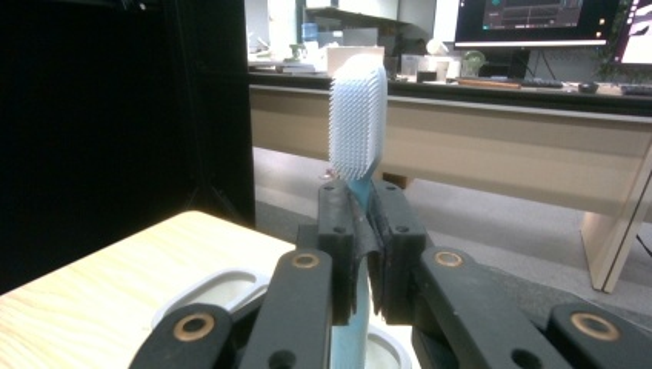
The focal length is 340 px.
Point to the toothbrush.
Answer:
[357, 125]

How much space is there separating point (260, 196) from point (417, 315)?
205.1 centimetres

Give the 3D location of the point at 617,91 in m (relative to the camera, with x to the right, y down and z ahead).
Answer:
(1.002, -0.319, 1.140)

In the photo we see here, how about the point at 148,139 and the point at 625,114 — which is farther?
the point at 148,139

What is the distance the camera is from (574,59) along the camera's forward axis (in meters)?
1.55

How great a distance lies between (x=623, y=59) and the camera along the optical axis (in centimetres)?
131.4

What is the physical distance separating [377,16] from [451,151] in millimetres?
3760

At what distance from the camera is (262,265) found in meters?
0.43

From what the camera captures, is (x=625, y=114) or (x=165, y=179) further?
(x=165, y=179)

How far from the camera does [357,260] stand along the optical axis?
80 mm

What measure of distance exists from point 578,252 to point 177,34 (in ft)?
6.33

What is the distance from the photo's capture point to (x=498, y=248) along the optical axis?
5.136 ft

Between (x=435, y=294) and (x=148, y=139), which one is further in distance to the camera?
(x=148, y=139)

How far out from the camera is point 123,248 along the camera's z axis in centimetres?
46.4

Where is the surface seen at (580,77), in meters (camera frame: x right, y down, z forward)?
(1.213, -0.508, 1.578)

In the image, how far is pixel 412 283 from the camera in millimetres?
77

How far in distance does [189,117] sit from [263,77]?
0.36 meters

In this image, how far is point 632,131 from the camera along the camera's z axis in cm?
104.0
